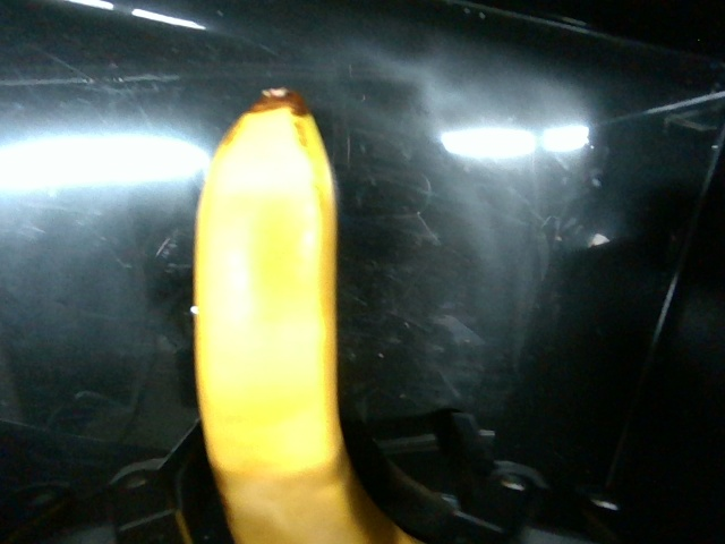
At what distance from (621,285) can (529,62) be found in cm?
7.6

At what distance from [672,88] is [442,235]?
0.081m

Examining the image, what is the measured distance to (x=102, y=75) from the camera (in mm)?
127

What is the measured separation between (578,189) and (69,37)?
0.157 m

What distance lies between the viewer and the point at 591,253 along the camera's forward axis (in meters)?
0.140

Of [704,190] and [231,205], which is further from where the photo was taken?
[704,190]

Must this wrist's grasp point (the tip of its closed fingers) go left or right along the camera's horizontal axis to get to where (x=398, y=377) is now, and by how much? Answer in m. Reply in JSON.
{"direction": "right", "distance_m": 0.021}

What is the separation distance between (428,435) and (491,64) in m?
0.120

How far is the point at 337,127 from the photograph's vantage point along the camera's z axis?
5.16 inches

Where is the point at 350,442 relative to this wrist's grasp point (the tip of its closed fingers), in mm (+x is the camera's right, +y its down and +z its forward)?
(5, -7, -17)

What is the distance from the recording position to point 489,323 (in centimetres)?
14.3

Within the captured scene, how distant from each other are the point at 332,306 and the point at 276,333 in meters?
0.016

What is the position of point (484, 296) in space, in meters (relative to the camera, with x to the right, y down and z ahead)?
(0.038, 0.006, 0.142)

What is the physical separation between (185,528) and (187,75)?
11.8 centimetres

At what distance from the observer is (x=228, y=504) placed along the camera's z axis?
0.365ft

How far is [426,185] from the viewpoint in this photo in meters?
0.135

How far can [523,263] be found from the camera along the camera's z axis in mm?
140

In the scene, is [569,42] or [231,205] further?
[569,42]

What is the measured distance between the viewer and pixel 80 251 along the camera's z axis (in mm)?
136

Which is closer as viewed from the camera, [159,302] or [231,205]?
[231,205]

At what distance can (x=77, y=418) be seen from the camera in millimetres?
145

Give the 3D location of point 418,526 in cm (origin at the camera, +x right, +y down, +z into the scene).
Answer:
(1.5, 7.1, 12.4)

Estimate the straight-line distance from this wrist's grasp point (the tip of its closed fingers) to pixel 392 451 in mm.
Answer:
27

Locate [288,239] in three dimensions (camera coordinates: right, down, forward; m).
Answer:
(-0.018, -0.009, 0.102)
